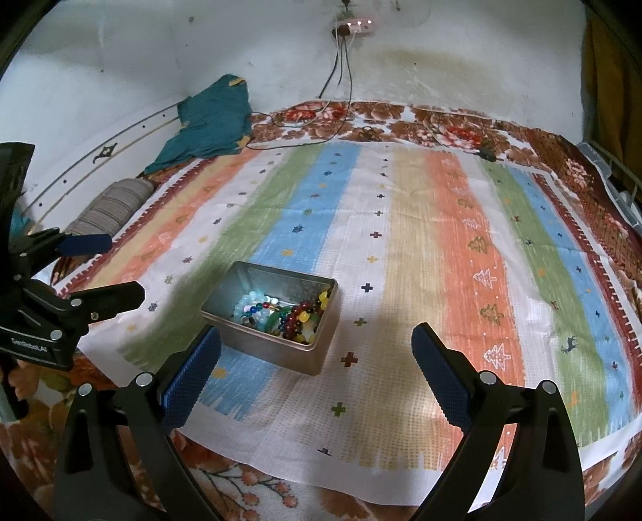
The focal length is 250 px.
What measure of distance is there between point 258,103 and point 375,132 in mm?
641

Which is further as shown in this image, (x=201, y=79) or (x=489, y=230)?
(x=201, y=79)

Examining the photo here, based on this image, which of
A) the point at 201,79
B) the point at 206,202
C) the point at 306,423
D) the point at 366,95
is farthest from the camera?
the point at 201,79

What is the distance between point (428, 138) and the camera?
72.5 cm

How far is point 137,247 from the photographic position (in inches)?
18.66

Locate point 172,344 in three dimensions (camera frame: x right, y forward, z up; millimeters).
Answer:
(-207, 286, -115)

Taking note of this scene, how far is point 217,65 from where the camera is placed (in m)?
0.886

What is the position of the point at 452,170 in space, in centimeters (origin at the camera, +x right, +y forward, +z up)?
(35.7, 56.6, 24.6)

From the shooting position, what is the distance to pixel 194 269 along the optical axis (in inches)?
15.60

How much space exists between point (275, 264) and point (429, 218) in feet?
0.960

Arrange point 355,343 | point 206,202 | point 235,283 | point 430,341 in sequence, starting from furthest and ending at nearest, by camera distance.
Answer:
point 206,202 → point 235,283 → point 355,343 → point 430,341

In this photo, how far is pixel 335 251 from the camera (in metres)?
0.398

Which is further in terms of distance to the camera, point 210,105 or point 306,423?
point 210,105

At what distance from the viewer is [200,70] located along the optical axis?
2.990 feet

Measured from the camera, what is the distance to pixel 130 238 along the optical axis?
1.682ft

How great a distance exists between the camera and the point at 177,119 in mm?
1011

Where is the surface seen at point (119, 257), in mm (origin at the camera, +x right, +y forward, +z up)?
(-492, 456, 11)

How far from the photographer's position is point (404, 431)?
7.58 inches

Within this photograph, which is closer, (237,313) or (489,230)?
(237,313)

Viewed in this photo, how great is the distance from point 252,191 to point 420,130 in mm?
641

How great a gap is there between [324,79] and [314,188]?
70.8 centimetres

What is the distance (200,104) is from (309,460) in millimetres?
1401

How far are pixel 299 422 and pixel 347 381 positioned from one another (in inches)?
2.66
